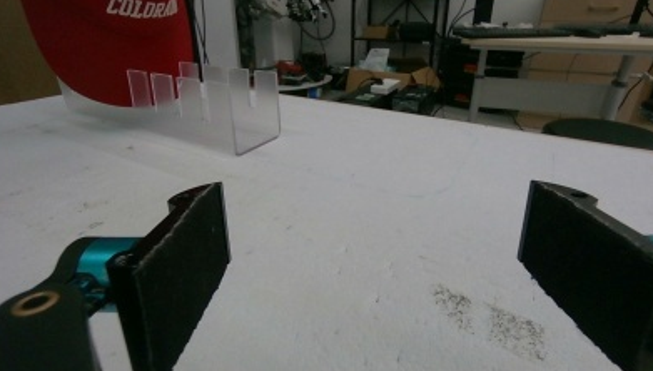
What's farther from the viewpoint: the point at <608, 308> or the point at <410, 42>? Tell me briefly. The point at <410, 42>.
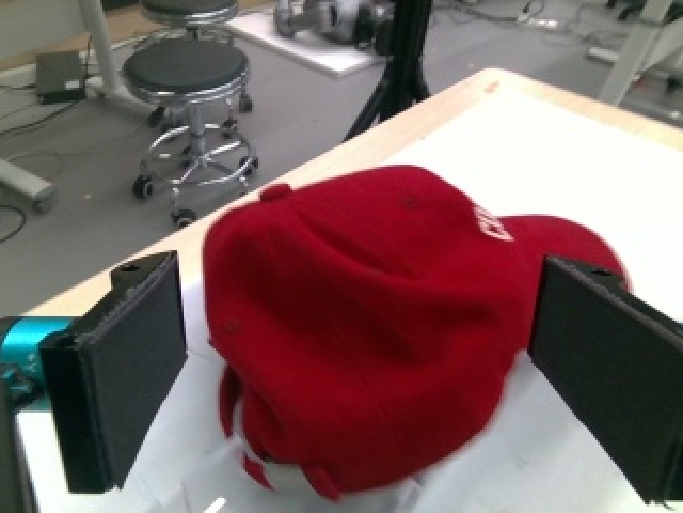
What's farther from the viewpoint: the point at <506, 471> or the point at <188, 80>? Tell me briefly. The point at <188, 80>.
